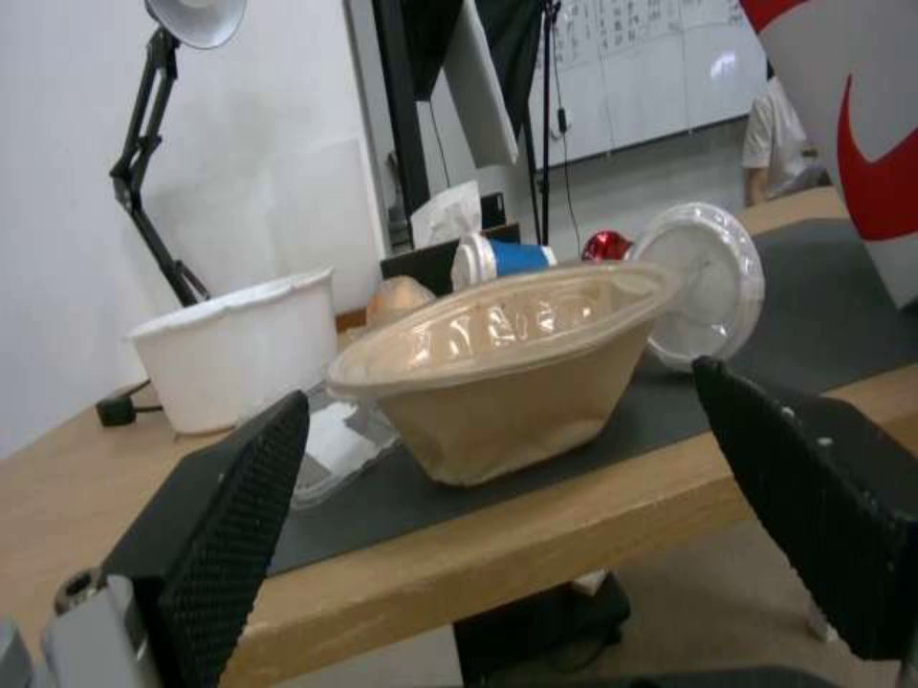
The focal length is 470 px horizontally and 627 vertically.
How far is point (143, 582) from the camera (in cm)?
6.8
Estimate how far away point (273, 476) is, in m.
0.101
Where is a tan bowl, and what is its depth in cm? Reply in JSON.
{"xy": [505, 374], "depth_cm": 20.3}
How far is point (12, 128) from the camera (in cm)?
71.5
